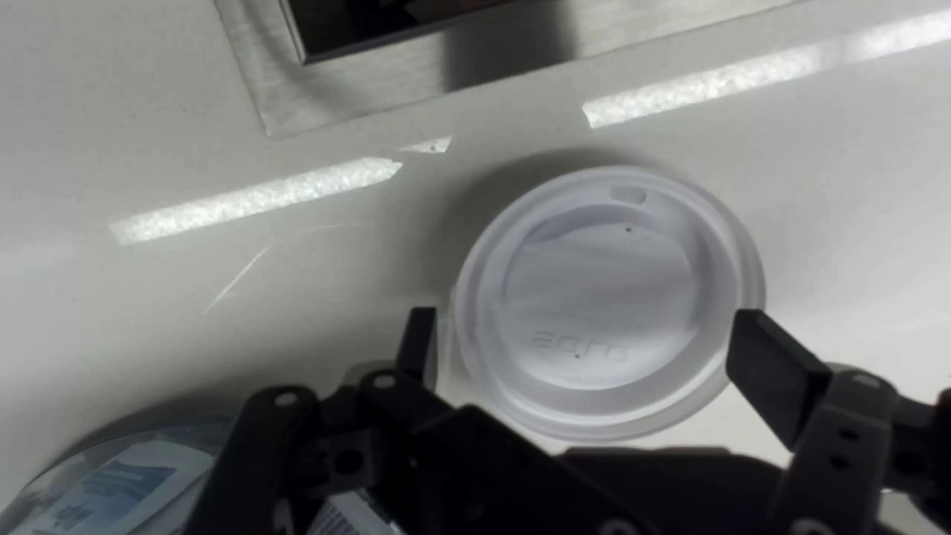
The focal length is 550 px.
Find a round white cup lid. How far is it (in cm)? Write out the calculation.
Pixel: (609, 297)
Opposite edges: (538, 432), (664, 177)
Span in the image = sqrt((664 - 538)^2 + (432 - 177)^2) = 284 px
Actual span: about 8.4 cm
Distance = focal length * actual span / span in the image = 550 * 8.4 / 284 = 16.3 cm
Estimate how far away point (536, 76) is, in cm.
15.1
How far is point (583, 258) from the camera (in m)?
0.161
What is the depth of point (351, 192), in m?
0.164
